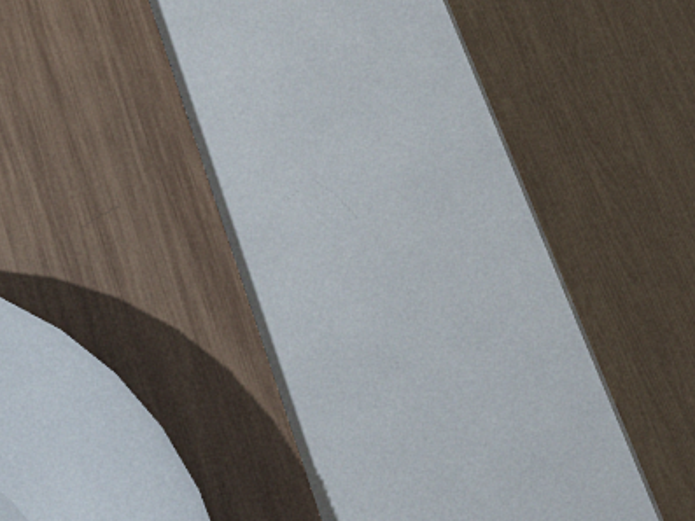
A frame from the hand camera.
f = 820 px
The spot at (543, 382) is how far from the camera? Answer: 9.5 inches
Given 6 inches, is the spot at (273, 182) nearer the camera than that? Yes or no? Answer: no
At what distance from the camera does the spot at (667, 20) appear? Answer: 35.7 inches
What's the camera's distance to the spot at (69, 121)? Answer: 10.0 inches
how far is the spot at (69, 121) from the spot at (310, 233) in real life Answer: 3.2 inches
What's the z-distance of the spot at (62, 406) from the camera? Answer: 8.8 inches
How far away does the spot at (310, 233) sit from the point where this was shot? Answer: 9.9 inches
